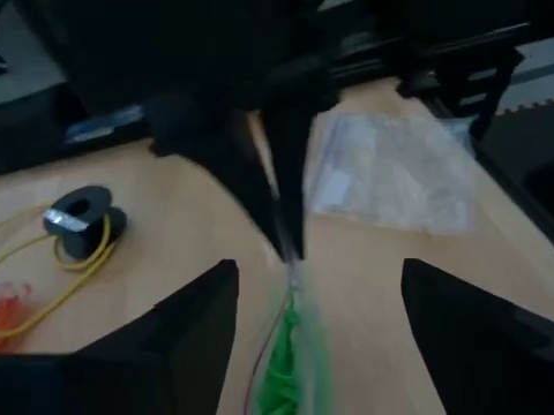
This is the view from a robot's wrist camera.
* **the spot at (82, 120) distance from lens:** 14.1 centimetres
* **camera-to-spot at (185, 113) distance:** 13.1 centimetres
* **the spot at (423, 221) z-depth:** 35.2 centimetres
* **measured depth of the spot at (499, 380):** 6.5 centimetres
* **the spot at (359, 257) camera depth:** 33.8 centimetres
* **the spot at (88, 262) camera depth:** 36.3 centimetres
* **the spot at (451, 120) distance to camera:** 43.6 centimetres
